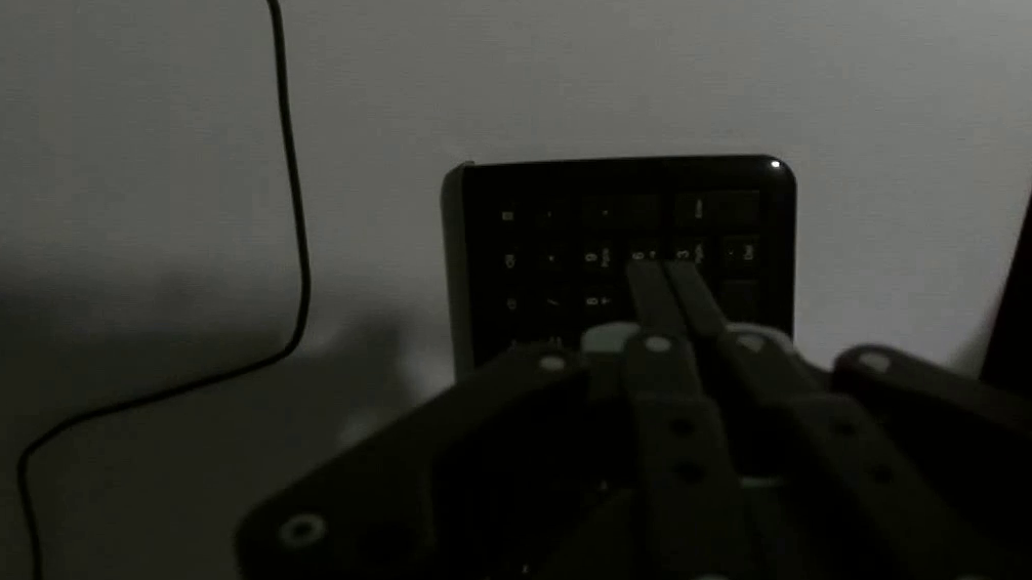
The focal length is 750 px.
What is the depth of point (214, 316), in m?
0.371
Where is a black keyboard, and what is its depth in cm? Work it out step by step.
Pixel: (567, 217)
Edges: (449, 265), (793, 251)
Size in pixels = √((793 - 449)² + (265 - 251)²) = 344 px
Real size ≈ 15.0 cm
Distance = focal length · real size / size in pixels = 750 · 15.0 / 344 = 32.7 cm
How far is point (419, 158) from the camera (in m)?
0.339
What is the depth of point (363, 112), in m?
0.338
